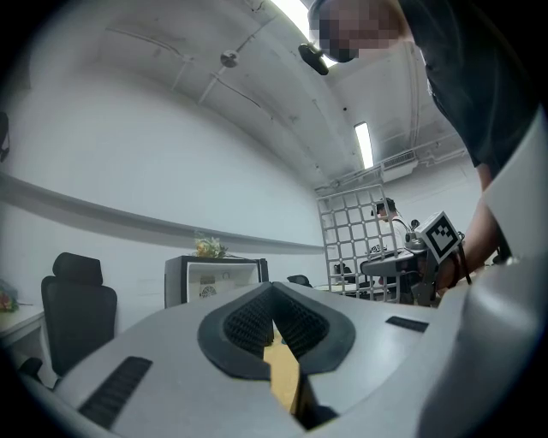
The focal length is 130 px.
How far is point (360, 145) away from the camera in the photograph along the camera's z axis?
1.749 meters

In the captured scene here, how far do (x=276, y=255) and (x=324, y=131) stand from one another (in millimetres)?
2317

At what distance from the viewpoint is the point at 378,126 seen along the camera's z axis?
71.19 inches

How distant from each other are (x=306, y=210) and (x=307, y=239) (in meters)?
0.628

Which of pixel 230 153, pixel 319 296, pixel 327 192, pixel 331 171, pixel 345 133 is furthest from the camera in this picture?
pixel 327 192

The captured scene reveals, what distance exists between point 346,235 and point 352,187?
147.5 centimetres

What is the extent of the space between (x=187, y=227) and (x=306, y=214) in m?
2.059

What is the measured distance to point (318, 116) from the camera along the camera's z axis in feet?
5.878

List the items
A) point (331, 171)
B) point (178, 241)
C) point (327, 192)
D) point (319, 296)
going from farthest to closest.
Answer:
point (327, 192), point (331, 171), point (178, 241), point (319, 296)

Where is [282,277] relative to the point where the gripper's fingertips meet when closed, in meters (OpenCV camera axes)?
(0.118, 0.722, 1.483)

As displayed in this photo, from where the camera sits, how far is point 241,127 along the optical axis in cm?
176.4

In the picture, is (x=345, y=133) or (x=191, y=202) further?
(x=345, y=133)

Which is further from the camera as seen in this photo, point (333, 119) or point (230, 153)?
point (333, 119)

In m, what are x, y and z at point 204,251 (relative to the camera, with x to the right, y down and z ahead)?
(-0.296, 0.143, 0.516)

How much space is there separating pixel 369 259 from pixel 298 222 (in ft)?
6.361

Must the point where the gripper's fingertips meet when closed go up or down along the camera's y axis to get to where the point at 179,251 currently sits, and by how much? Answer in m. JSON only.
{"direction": "down", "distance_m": 0.200}

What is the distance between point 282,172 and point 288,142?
0.549 m

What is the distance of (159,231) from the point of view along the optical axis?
2.560ft

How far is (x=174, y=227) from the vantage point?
2.821ft

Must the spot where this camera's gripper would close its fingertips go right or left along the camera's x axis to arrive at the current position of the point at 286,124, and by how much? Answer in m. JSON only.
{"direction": "right", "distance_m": 0.226}

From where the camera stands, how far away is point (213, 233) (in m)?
1.063

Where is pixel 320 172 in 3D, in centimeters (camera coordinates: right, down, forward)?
(102.5, -97.9, 256.9)

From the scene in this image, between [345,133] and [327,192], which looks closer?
[345,133]

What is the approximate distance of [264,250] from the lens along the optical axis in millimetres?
1518

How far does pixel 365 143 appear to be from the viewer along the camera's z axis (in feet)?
5.540

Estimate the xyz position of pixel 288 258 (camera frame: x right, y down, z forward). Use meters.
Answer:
(0.241, 0.593, 1.828)

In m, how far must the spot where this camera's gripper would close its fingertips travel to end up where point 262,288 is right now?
0.023
